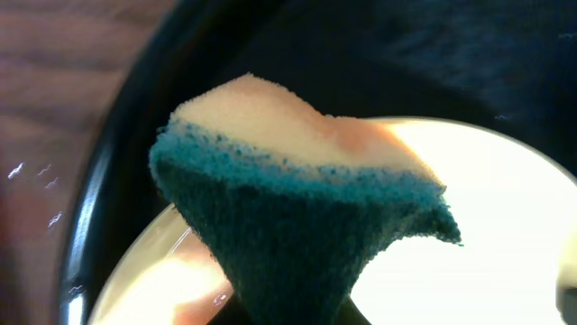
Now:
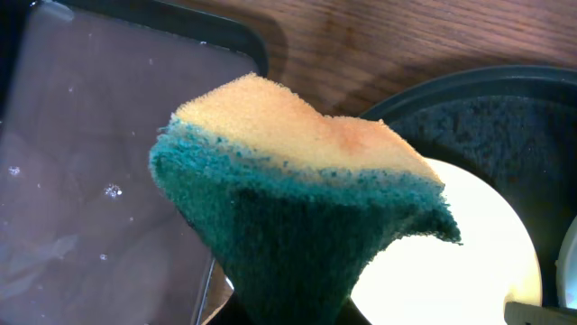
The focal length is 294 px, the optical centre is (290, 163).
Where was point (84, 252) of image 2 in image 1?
out of view
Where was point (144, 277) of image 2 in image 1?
out of view
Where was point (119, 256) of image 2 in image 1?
out of view
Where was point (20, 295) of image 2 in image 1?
out of view
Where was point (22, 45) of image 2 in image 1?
out of view
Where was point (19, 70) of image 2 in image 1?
out of view
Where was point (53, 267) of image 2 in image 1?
out of view
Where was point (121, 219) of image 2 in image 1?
out of view
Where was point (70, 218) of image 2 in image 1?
out of view
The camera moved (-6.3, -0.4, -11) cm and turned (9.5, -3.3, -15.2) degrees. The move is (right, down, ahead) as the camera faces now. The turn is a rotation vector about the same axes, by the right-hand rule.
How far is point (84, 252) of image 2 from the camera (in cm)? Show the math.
In image 1: out of view, so can't triangulate
Estimated depth ≈ 21.2 cm
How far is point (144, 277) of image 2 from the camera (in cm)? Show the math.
In image 1: out of view, so can't triangulate
Estimated depth ≈ 21.3 cm
